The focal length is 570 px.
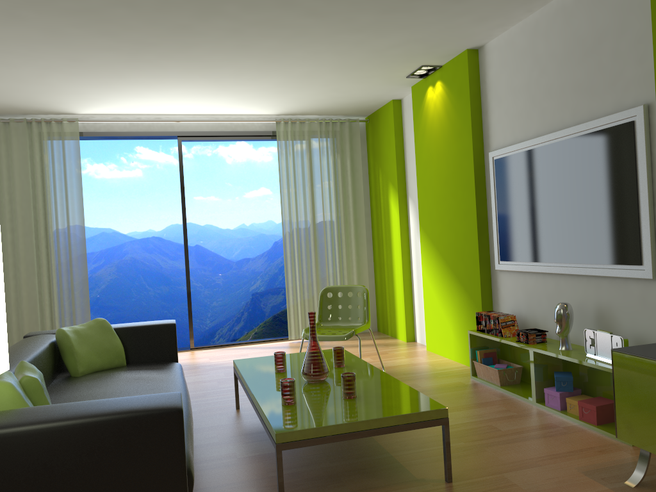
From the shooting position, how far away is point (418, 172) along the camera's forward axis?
563cm

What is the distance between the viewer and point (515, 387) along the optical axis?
4.08m

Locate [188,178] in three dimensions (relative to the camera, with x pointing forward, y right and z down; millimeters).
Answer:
(12467, -3058, -1483)

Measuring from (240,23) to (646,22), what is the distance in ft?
7.95

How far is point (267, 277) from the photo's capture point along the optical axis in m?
12.8

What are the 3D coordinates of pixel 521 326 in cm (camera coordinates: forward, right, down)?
(428, 146, 61)

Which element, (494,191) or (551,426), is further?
(494,191)

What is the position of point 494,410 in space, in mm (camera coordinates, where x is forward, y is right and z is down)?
(3633, 1063, 1055)

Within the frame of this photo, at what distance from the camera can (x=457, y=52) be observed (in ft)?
15.3

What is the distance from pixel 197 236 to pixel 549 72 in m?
9.79

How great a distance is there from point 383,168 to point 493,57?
2.26 meters

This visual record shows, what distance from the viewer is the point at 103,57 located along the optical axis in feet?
14.1

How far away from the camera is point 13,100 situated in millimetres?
5307

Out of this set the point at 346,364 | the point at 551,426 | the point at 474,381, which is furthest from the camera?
the point at 474,381

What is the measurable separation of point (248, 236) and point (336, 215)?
627 cm

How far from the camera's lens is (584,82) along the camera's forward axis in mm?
3492

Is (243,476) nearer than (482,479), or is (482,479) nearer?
(482,479)

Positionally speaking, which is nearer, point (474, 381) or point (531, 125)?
point (531, 125)

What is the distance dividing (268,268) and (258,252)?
44 cm

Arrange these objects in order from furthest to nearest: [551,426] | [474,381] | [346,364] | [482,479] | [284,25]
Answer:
[474,381], [284,25], [346,364], [551,426], [482,479]

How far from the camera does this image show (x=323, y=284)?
22.0 ft

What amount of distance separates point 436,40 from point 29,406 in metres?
3.68

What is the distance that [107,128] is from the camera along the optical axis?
6.21m
